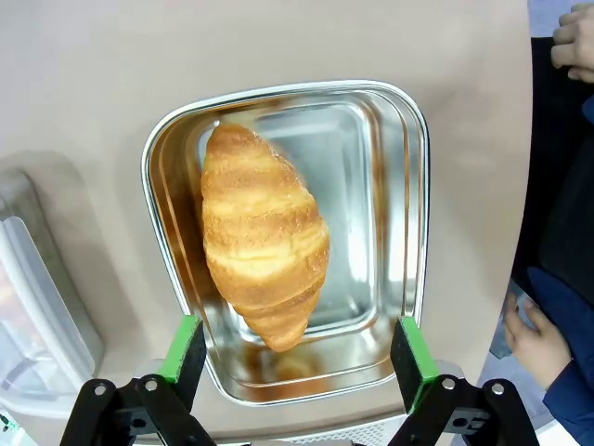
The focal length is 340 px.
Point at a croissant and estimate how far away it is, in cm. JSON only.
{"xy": [262, 245], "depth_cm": 15.8}
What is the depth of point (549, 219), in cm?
26.8
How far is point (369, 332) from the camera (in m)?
0.232
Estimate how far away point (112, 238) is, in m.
0.200
